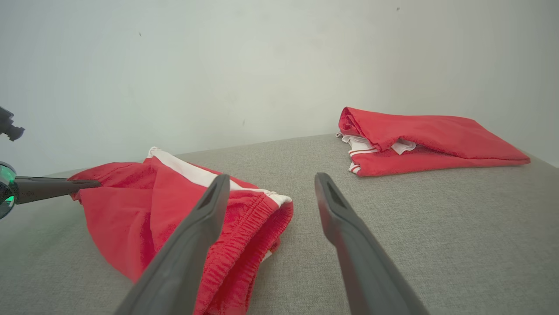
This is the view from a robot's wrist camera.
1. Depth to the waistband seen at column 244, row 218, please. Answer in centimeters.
16.7 cm.
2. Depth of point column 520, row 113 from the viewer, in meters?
0.558 m.
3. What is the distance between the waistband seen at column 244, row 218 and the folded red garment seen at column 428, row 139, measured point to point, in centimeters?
26.2 cm.
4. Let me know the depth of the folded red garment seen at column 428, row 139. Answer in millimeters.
280 mm.
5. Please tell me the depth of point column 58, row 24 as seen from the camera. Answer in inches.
18.7 in.
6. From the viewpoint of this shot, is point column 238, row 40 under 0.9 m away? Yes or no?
Yes.
